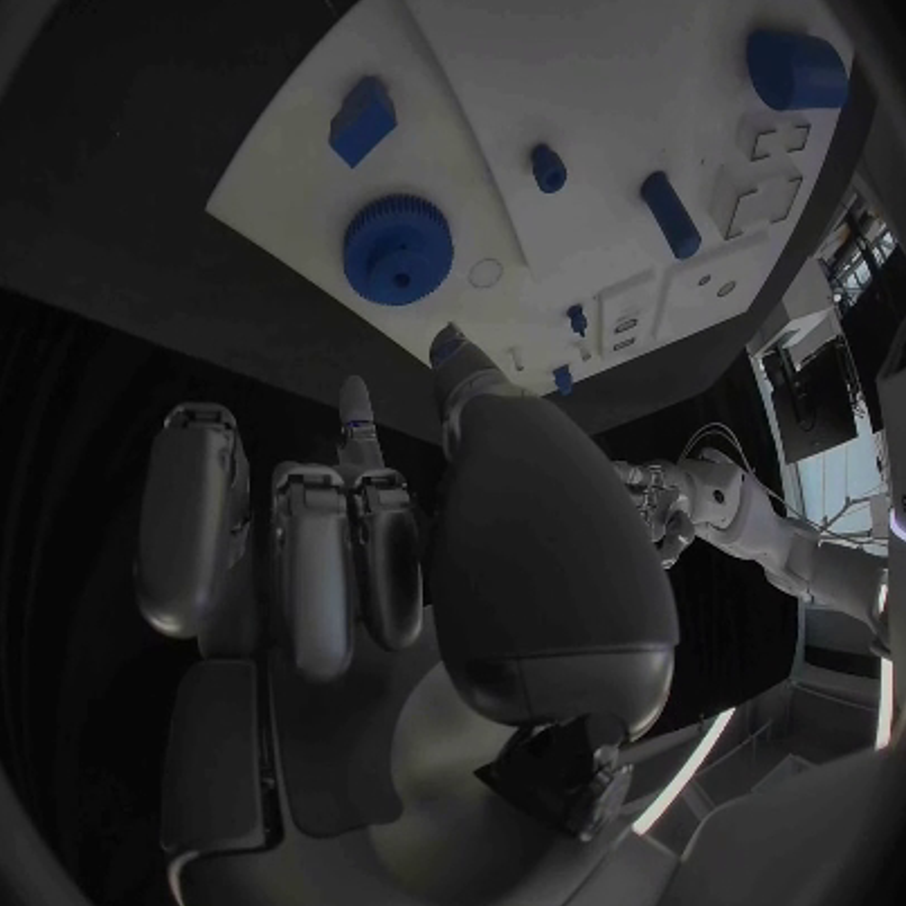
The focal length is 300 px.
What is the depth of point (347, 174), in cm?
11.7
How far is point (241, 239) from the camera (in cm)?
13.6
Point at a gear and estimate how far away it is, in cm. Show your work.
Pixel: (399, 248)
Opposite edges: (397, 194), (397, 306)
Size in pixels = 306 - 194 = 112 px
Actual size ≈ 5.0 cm
Distance from the camera = focal length × actual size / size in pixels = 300 × 5.0 / 112 = 13.4 cm
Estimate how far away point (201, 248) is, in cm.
13.0
